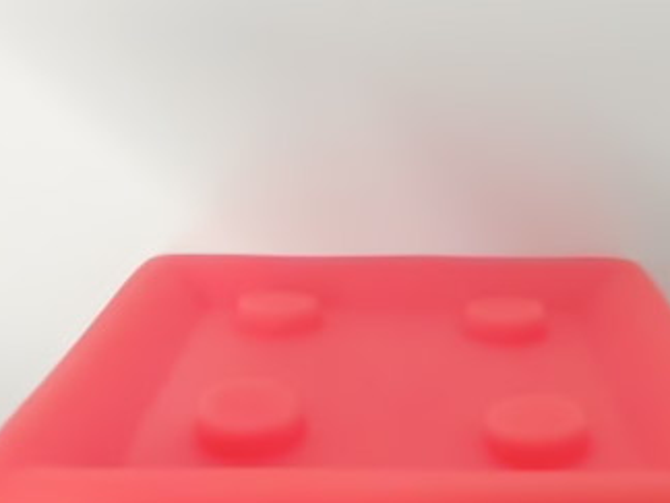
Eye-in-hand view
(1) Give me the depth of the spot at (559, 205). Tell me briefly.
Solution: Somewhere near 11.4 cm.
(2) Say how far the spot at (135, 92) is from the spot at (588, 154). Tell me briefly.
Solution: Approximately 4.9 cm.
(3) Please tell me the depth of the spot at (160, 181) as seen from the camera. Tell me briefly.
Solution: That's 11.6 cm.
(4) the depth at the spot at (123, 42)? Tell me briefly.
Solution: That's 11.3 cm.
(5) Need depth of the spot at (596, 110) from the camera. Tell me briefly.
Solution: I'd estimate 11.1 cm.
